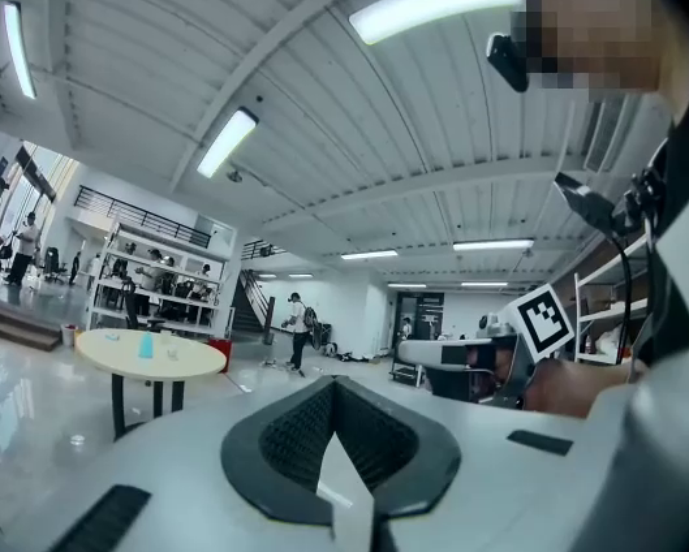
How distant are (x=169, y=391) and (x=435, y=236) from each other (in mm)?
4638

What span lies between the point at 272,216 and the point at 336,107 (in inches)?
101.77

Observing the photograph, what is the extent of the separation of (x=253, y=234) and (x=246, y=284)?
2791mm

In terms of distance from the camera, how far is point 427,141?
1657 millimetres

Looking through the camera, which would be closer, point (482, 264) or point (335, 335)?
point (482, 264)

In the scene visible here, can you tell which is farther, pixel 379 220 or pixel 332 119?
pixel 379 220

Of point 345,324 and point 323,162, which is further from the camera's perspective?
point 345,324

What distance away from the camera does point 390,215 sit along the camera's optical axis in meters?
3.08

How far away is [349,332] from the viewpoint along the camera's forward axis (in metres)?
5.60

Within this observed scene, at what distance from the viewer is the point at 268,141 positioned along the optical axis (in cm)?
185.1

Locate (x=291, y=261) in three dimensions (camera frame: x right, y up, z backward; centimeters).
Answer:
(-156.5, 44.9, -562.7)

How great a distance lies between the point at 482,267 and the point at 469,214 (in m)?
2.55

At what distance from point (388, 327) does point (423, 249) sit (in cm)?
299.9

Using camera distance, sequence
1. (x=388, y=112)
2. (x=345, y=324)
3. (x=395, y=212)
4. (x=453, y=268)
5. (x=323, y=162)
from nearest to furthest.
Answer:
(x=388, y=112), (x=323, y=162), (x=395, y=212), (x=453, y=268), (x=345, y=324)

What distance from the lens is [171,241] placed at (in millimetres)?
2339

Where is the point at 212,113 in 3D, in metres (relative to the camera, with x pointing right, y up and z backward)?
(-1.146, 1.479, -1.253)

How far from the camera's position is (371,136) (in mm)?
1716

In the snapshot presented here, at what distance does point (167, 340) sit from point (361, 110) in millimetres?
2424

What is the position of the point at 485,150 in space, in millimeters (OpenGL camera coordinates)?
(1413, 1253, -1558)

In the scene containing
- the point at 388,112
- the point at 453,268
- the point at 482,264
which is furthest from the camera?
the point at 453,268

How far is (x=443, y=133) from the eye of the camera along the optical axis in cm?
152.2

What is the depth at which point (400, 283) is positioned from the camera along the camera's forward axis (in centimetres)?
580.4

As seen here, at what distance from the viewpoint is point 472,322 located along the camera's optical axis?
510.1 cm
